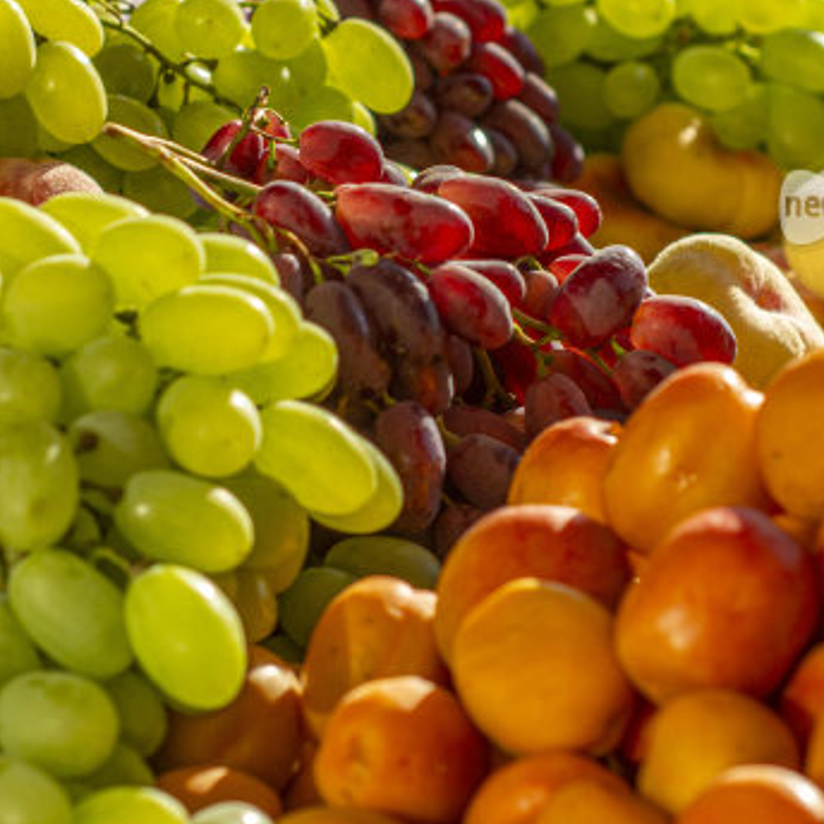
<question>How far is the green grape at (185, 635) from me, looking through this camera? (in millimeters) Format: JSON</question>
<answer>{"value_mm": 702}</answer>
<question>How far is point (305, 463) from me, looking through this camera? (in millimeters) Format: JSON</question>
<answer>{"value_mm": 752}</answer>
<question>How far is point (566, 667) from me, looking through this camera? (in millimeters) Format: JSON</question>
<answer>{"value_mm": 700}</answer>
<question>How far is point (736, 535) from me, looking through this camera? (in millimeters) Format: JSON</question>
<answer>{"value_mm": 694}</answer>
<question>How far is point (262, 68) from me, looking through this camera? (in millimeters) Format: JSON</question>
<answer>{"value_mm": 981}</answer>
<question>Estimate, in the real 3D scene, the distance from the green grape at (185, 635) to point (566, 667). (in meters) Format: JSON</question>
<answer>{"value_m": 0.083}</answer>
